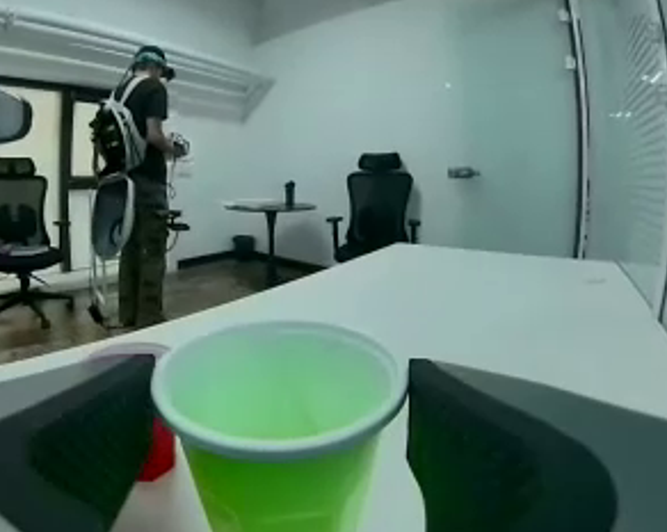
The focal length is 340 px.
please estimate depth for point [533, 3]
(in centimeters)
Maybe 196.8 centimeters.
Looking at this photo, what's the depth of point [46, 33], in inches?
Maybe 62.9 inches.
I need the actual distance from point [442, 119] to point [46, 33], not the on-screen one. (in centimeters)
Close to 313.6 centimeters.
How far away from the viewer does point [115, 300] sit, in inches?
Looks like 98.7 inches.
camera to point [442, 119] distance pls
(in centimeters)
Point [442, 119] sits about 256.7 centimeters away.
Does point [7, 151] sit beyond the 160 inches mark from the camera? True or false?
false
